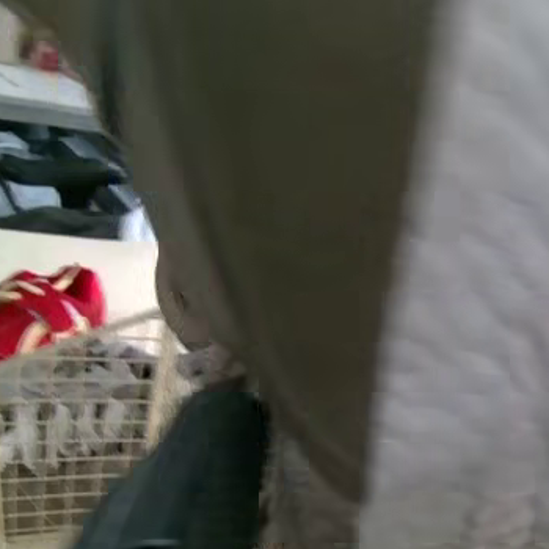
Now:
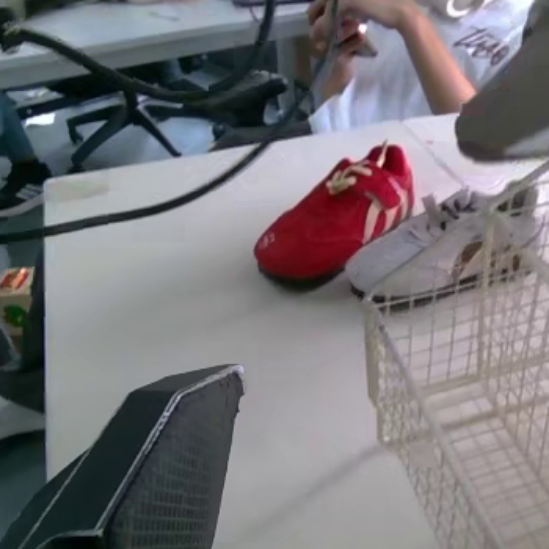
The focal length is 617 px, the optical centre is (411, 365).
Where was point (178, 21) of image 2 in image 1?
[17, 87]
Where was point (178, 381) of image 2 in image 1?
on the gripper
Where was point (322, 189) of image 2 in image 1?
out of view
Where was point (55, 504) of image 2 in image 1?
on the gripper
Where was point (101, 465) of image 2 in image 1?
on the gripper
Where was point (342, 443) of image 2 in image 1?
out of view
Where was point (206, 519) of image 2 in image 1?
on the gripper
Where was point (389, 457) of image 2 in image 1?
out of view
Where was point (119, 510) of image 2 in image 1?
on the gripper
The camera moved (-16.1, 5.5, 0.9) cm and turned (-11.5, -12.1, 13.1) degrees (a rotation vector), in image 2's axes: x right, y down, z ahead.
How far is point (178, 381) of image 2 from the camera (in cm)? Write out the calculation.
In image 1: it moves with the camera, so can't triangulate
Estimated depth ≈ 8.5 cm
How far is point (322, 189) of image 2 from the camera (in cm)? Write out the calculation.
In image 1: out of view, so can't triangulate
Estimated depth ≈ 49.3 cm
